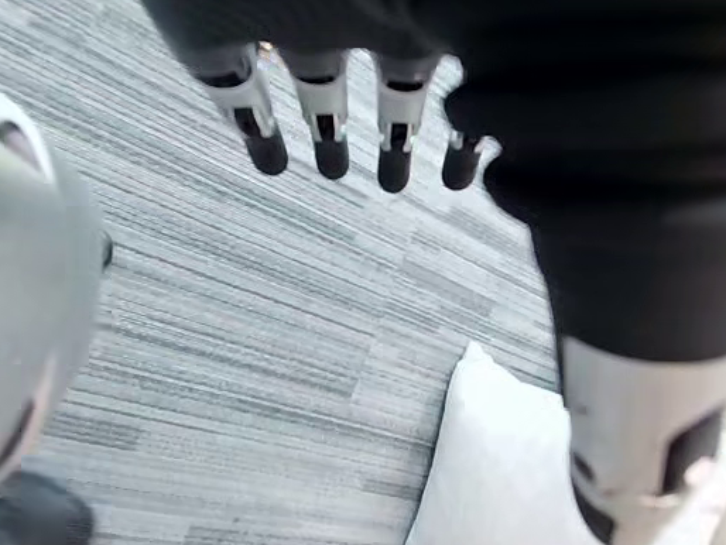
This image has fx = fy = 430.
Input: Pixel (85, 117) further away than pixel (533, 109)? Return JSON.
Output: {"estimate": true}
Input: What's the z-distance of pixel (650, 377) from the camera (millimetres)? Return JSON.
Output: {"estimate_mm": 60}
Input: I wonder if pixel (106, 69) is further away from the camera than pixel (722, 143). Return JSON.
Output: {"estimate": true}
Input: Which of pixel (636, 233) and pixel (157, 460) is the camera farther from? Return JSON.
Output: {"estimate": "pixel (157, 460)"}
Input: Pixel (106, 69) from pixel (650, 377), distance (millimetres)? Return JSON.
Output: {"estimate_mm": 538}
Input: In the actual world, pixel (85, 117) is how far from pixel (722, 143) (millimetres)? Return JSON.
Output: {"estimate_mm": 531}
